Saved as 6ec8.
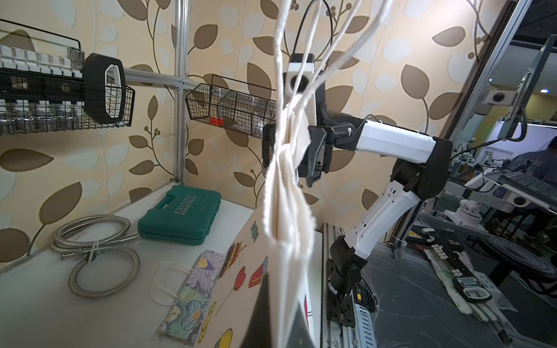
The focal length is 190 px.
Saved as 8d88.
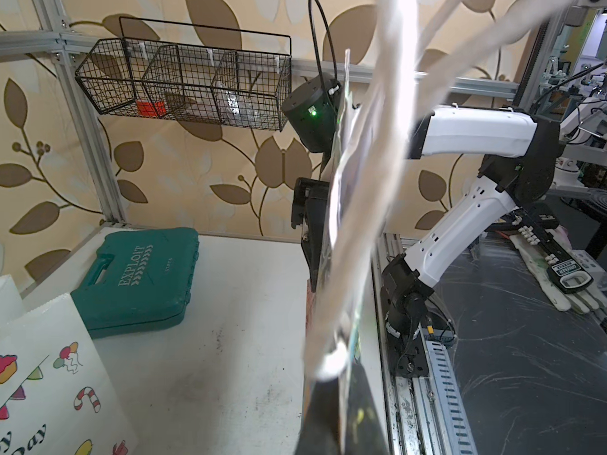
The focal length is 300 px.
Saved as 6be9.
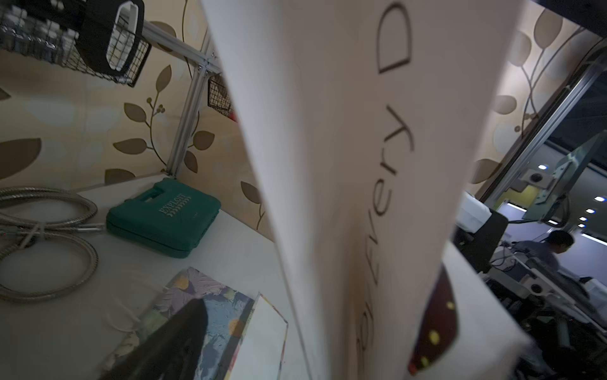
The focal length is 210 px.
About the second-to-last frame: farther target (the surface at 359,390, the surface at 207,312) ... The surface at 207,312.
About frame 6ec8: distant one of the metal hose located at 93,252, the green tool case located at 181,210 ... The green tool case.
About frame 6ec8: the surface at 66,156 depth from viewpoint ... 50.4 cm.
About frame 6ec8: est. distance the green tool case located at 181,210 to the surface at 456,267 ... 98.9 cm.
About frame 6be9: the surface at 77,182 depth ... 54.9 cm.
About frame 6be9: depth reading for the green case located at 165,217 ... 52.3 cm.
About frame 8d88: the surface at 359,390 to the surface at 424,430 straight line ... 49.0 cm.
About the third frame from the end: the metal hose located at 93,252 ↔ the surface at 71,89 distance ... 36.1 cm.
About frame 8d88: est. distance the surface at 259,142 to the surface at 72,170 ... 43.8 cm.
